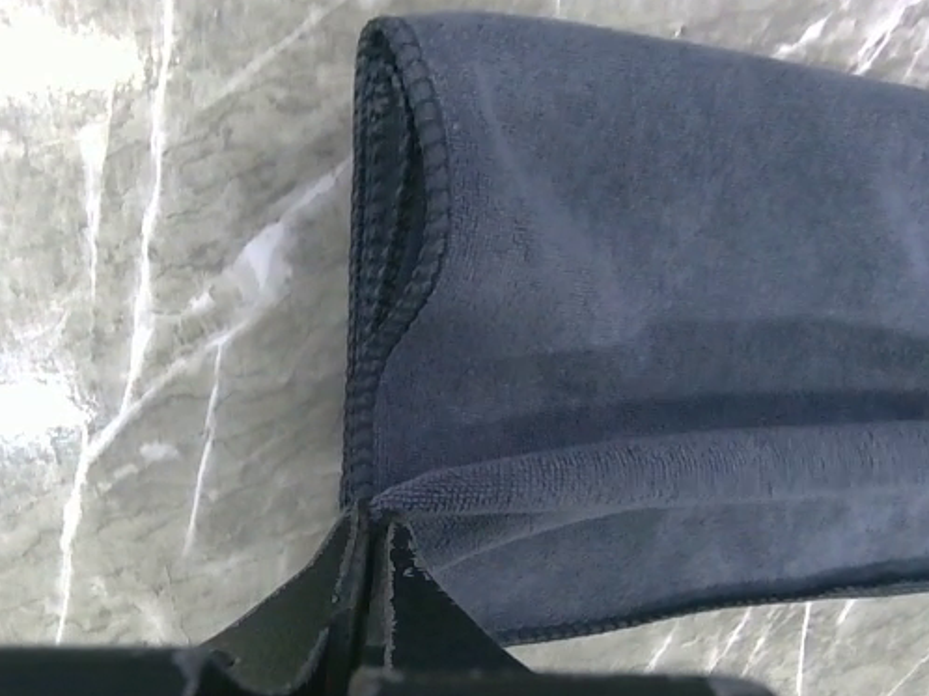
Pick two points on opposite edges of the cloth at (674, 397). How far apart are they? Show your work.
Physical span ~ 17.3 cm
Edges: (674, 41), (674, 612)
Span in the image = 612 - 41 = 571 px
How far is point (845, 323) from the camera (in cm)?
21.3
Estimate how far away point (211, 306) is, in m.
0.178
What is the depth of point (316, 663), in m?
0.073
